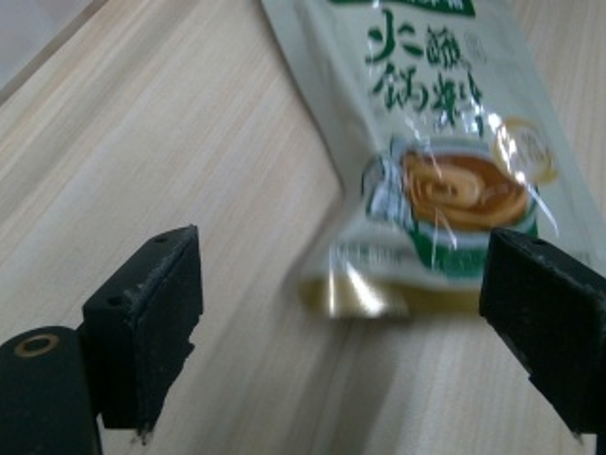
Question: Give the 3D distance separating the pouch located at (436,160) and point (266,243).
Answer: Close to 2.7 inches.

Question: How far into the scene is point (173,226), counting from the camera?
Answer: 5.4 inches, roughly.

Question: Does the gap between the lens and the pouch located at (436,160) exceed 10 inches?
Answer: No.

